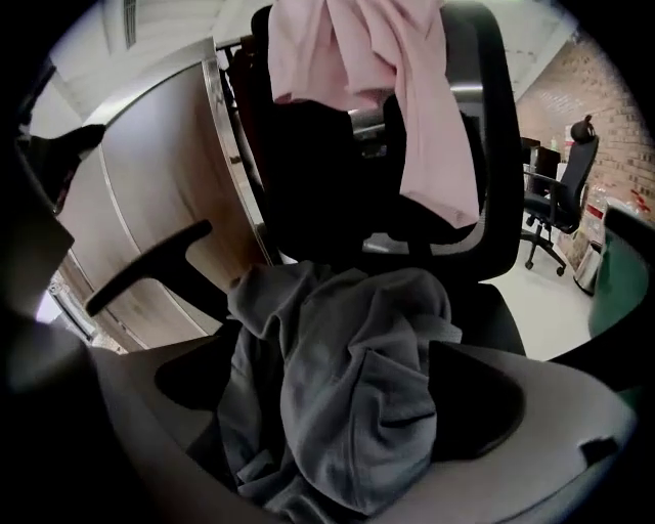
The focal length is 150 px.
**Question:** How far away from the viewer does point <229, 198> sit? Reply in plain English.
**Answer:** The camera sees point <229, 198> at a depth of 302 mm.

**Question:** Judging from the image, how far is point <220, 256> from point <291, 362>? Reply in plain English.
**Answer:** Taking depth into account, point <220, 256> and point <291, 362> are 349 mm apart.

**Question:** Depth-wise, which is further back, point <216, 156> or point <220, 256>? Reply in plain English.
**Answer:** Ranking point <216, 156> and point <220, 256> by depth, the farther comes out as point <220, 256>.

